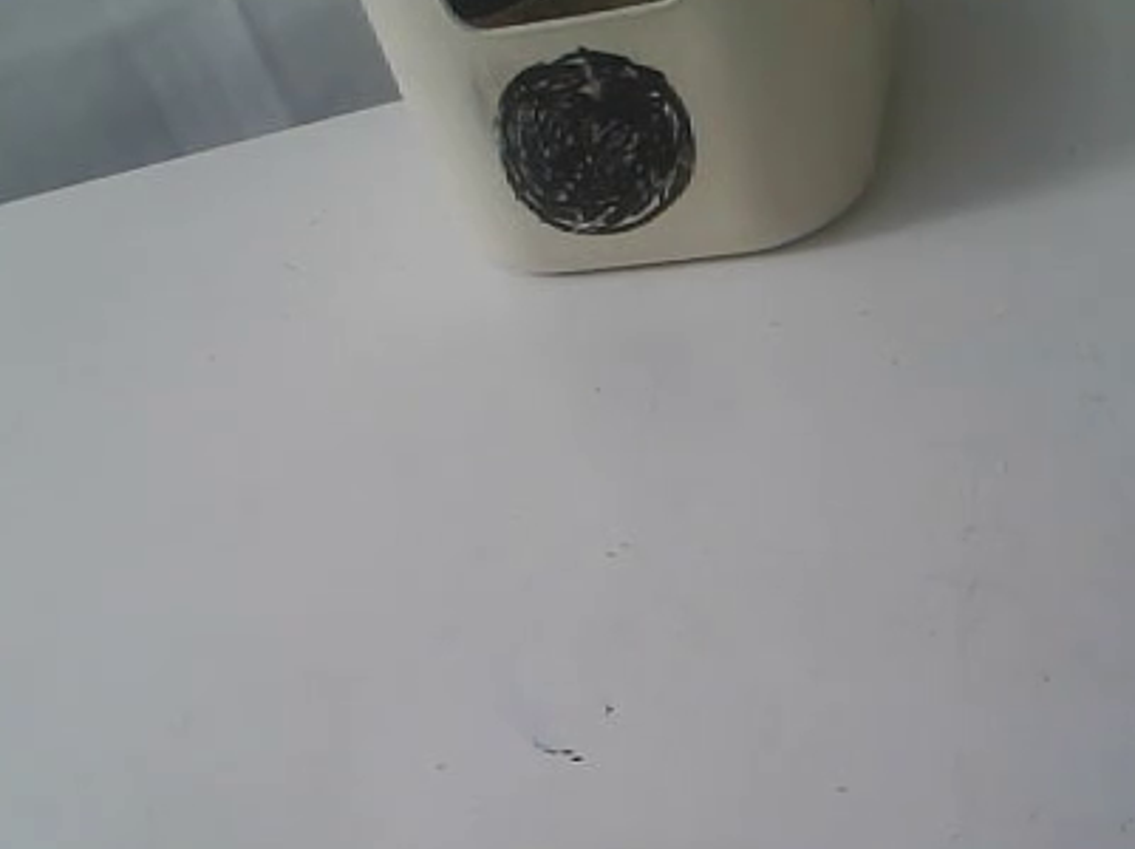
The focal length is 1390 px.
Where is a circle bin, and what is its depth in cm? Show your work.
Position in the image: (624, 123)
Endpoints: (425, 125), (878, 125)
Size in the image = 878 − 425 = 453 px
Real size ≈ 15.3 cm
Distance from the camera = focal length × real size / size in the image = 1390 × 15.3 / 453 = 46.9 cm
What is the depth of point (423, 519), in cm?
41.5
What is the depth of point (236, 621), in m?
0.397
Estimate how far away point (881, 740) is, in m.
0.306
